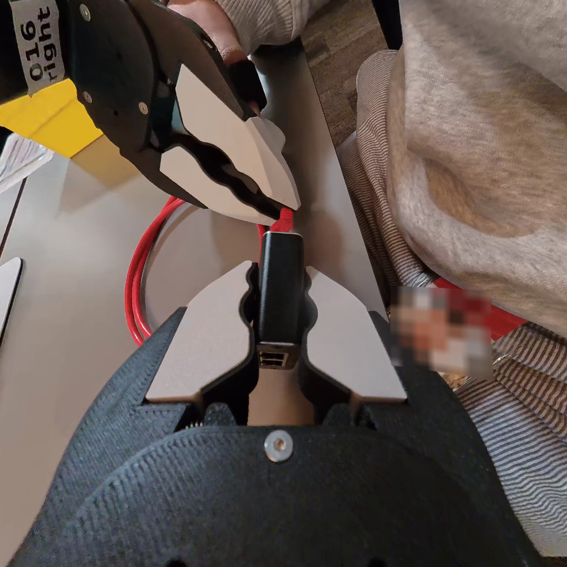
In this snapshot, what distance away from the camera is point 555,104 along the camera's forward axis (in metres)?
0.107

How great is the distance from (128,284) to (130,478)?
220 millimetres

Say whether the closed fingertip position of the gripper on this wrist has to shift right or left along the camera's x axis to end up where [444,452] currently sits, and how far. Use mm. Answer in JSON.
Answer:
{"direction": "right", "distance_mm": 37}

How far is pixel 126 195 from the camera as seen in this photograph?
29.7 centimetres

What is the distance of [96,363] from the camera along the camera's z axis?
0.227 metres

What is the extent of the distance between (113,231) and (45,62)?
7.41 inches

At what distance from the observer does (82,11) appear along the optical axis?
120 millimetres

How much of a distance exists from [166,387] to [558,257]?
16.6 cm

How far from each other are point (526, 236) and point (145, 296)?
28.0 centimetres

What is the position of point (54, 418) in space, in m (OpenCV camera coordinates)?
(-0.221, 0.131, 0.229)

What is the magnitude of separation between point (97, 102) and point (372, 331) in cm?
20.6

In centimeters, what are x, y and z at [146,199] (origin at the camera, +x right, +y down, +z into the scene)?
(-15.9, -9.7, 27.5)

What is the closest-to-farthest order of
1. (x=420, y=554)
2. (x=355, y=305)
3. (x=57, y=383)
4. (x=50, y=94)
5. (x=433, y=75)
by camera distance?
(x=420, y=554) < (x=355, y=305) < (x=433, y=75) < (x=57, y=383) < (x=50, y=94)

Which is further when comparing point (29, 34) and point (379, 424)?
point (29, 34)

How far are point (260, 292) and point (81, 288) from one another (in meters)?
0.285

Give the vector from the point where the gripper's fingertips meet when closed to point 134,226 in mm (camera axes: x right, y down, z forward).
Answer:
(-167, -56, 125)

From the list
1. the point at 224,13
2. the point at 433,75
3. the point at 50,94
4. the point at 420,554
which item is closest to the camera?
the point at 420,554

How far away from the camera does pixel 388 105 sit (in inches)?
8.28

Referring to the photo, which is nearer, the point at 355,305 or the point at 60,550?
the point at 60,550

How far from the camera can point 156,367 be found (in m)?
0.071

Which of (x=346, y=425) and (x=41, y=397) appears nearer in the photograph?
(x=346, y=425)

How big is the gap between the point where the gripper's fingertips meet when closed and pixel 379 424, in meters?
0.100

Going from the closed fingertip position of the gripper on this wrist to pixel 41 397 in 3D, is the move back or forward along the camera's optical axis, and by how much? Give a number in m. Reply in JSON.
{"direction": "forward", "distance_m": 0.103}

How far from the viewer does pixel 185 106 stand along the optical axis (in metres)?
0.134

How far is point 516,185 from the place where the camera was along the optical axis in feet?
0.398

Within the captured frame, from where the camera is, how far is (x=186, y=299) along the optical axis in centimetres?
20.3

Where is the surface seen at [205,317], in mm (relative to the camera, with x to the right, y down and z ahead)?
(-29, 13, 89)
